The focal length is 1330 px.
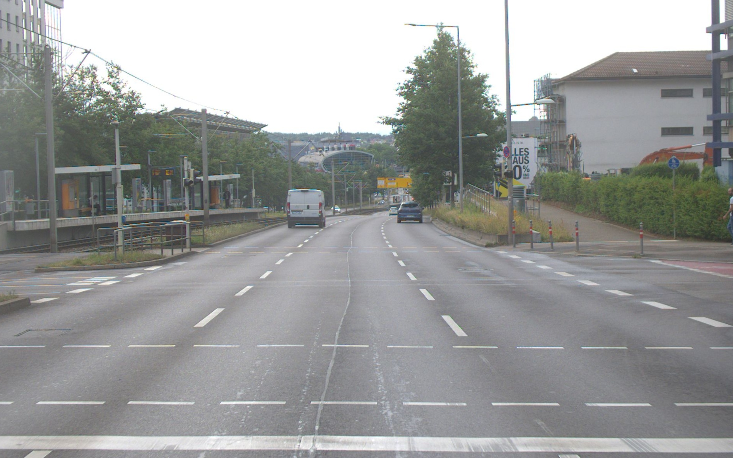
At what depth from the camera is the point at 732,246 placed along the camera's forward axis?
3851 cm

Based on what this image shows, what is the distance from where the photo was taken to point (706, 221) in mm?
45786

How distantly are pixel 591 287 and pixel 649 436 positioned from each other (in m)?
16.1

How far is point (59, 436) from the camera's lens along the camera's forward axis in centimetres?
873

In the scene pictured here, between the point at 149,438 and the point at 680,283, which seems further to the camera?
the point at 680,283

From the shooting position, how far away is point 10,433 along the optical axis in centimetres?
887

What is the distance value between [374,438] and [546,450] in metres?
1.18

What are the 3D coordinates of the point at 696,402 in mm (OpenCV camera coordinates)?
(2603, 1358, 10460)

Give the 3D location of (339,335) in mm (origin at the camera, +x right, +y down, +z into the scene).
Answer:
(-313, 1217, 15214)

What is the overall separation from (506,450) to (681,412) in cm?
212

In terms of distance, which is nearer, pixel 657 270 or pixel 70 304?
pixel 70 304

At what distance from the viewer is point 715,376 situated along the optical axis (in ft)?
39.7

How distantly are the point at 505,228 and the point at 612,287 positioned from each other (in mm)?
23330

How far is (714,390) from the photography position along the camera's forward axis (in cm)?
1118

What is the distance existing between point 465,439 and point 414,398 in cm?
189

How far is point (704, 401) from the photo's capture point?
1051 centimetres

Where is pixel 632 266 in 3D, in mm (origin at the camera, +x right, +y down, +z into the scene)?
(6477, 909, 32265)

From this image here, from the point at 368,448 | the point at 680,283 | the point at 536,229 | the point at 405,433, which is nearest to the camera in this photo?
the point at 368,448

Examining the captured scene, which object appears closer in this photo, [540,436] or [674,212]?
[540,436]

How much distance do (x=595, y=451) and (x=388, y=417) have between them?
1732 mm

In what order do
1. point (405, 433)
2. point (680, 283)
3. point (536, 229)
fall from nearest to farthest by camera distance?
point (405, 433)
point (680, 283)
point (536, 229)

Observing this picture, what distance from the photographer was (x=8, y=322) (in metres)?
17.3

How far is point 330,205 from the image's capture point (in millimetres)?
75319
